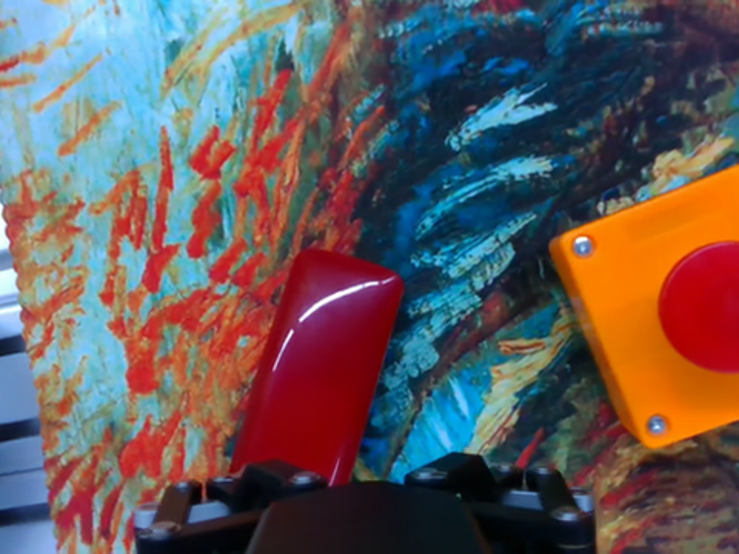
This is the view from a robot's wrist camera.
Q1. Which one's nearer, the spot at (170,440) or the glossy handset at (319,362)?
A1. glossy handset at (319,362)

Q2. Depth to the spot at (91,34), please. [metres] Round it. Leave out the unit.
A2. 0.32

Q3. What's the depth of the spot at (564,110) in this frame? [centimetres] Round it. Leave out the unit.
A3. 30

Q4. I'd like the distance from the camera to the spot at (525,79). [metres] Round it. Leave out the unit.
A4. 0.30

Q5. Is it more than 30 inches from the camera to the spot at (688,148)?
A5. No

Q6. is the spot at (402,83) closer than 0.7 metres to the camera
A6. Yes

